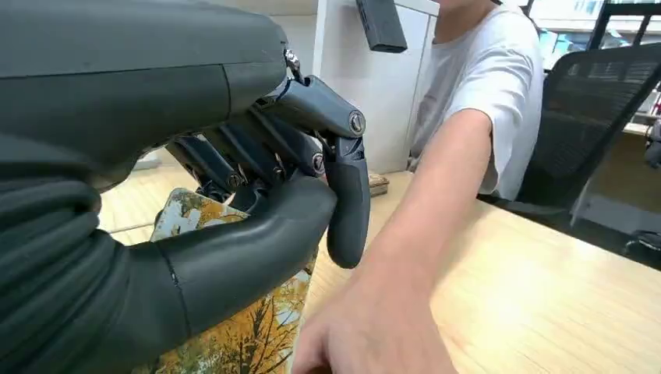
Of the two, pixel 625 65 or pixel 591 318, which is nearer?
pixel 591 318

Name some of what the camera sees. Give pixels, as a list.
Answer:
- card [234,343]

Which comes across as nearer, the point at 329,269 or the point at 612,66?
the point at 329,269

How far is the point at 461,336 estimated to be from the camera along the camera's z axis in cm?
22.5

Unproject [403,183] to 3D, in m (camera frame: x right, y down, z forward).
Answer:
(0.099, -0.008, 0.494)

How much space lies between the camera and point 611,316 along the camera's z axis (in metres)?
0.262

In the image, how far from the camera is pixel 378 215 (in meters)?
0.389

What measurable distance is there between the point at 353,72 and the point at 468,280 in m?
0.271

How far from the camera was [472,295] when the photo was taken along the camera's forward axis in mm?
270

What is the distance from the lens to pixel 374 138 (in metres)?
0.480

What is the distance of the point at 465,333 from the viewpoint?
0.228 meters

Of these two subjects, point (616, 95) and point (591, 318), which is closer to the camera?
point (591, 318)

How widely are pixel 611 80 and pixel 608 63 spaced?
52 mm

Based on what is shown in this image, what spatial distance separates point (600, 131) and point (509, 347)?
24.74 inches

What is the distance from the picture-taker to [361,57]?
41.1cm

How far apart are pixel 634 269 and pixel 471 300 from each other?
8.07 inches

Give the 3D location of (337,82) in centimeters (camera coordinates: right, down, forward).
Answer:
(0.2, -12.8, 40.2)

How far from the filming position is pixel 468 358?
0.683 ft
